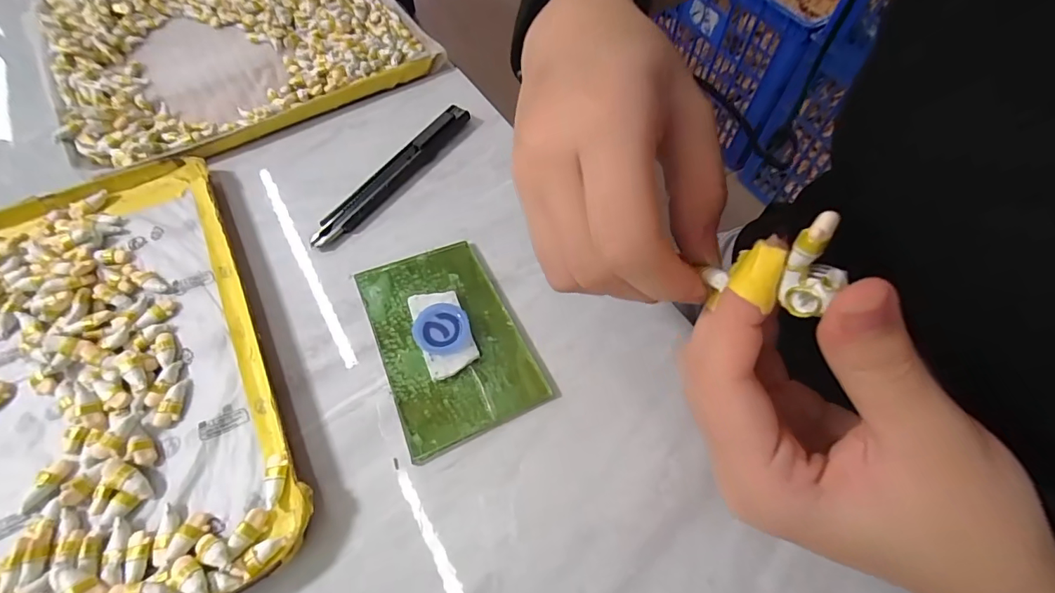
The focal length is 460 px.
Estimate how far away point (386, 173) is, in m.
0.277
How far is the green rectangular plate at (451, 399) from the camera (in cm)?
22.9
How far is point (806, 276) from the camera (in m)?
0.115
